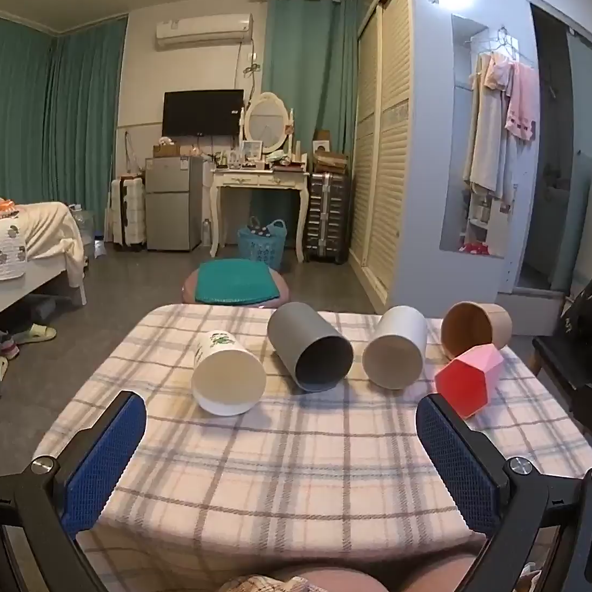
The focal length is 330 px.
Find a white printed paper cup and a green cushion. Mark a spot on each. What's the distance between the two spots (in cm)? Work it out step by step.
White printed paper cup: pixel (227, 377), depth ~ 30.6 cm
Green cushion: pixel (235, 281), depth ~ 78.7 cm
Gap across the image ~ 13.0 cm
Depth gap = 78.7 - 30.6 = 48.1 cm
Distance = sqrt(gap across the image**2 + depth gap**2) = sqrt(13.0**2 + 48.1**2) = 49.8 cm
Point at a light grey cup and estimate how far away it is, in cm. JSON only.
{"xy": [395, 356], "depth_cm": 34.6}
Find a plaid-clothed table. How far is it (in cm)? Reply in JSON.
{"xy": [292, 472], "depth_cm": 25.2}
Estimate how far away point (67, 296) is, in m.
1.612
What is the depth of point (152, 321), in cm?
49.1
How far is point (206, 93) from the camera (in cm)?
248.1
